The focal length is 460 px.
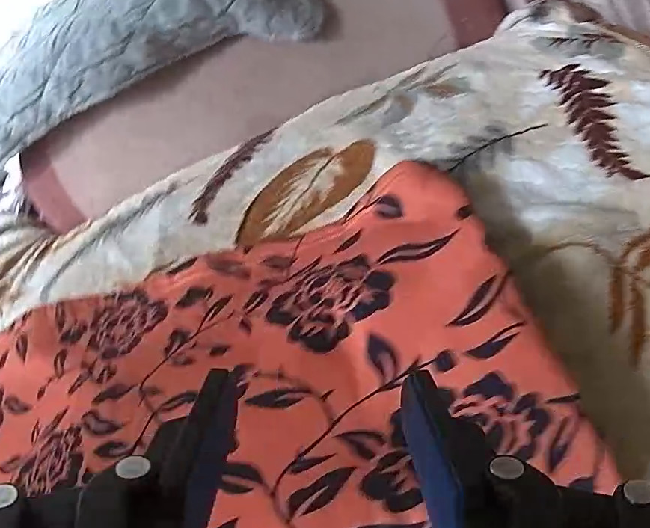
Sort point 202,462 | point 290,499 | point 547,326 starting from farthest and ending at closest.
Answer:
point 547,326 → point 290,499 → point 202,462

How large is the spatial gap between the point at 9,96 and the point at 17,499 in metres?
0.65

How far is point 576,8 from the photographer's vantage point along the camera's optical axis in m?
0.53

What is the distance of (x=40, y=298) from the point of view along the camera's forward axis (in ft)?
1.60

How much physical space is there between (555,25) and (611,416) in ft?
1.85

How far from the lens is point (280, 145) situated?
20.64 inches

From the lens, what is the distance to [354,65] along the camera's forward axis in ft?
1.92

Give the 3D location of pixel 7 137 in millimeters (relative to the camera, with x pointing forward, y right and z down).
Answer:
(525, -454, -180)

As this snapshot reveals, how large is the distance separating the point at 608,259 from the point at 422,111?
0.28 m

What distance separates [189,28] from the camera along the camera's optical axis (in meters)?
0.51

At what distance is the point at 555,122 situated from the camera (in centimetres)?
35.5

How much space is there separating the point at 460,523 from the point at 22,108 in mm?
673

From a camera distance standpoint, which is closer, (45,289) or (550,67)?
(550,67)

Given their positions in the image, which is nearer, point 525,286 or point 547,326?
point 547,326

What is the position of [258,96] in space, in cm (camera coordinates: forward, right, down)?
(59.7, -9.1, -22.9)

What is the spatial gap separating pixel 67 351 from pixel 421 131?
0.37 metres

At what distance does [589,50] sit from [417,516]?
1.688ft

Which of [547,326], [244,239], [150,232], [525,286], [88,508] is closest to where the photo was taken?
[88,508]

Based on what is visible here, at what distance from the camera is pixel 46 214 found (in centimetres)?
66.9

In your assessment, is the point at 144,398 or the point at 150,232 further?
the point at 150,232

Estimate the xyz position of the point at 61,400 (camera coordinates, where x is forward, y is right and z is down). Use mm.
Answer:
(281, -188, 99)

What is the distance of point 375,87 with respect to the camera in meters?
0.57

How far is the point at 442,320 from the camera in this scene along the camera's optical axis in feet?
0.72
